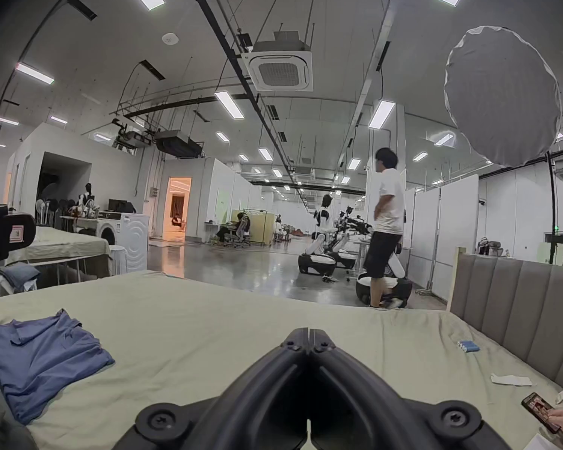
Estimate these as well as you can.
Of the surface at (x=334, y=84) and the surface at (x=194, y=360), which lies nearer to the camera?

The surface at (x=194, y=360).

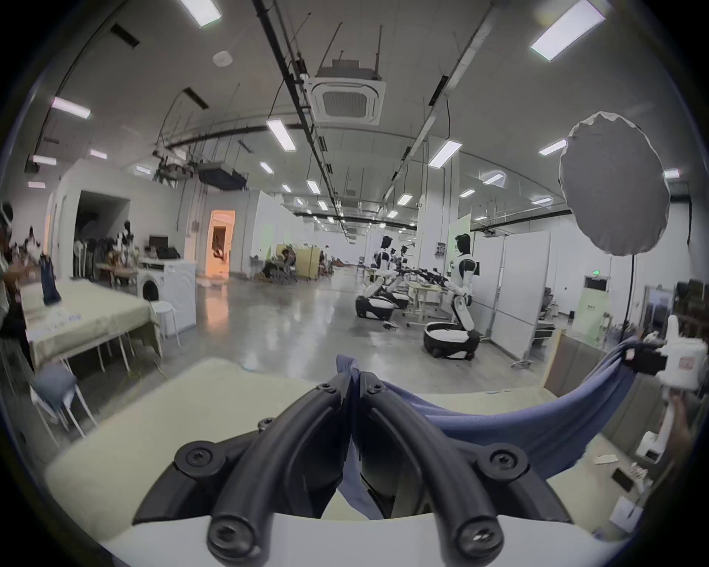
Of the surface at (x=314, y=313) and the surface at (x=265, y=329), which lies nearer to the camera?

The surface at (x=265, y=329).

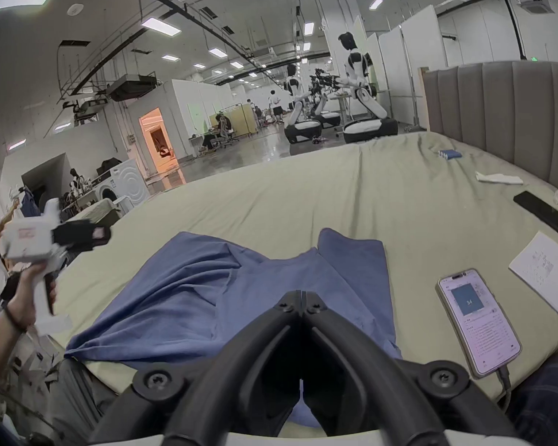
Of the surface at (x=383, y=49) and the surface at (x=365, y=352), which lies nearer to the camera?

The surface at (x=365, y=352).

